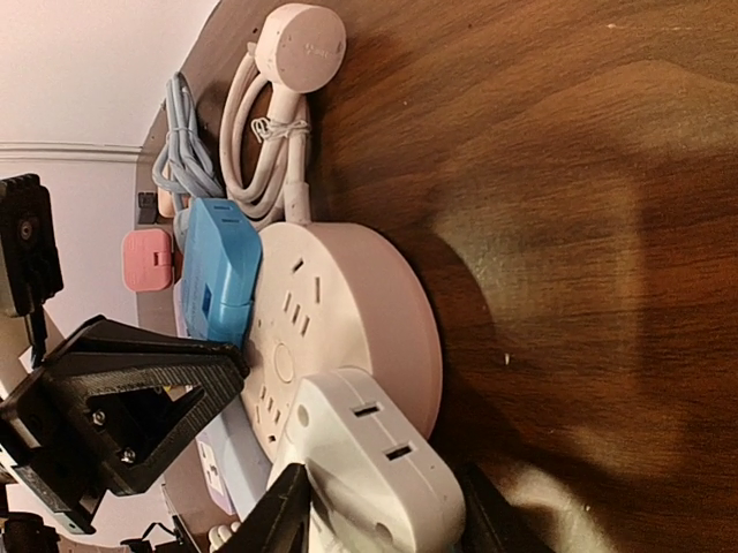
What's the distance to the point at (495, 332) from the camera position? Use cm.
About 10.3cm

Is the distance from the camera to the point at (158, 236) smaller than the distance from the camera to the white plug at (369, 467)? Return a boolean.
False

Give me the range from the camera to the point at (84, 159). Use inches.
About 24.6in

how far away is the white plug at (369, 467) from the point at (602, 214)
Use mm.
About 76mm

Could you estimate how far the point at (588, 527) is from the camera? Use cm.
About 7.9cm

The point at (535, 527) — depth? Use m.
About 0.091m

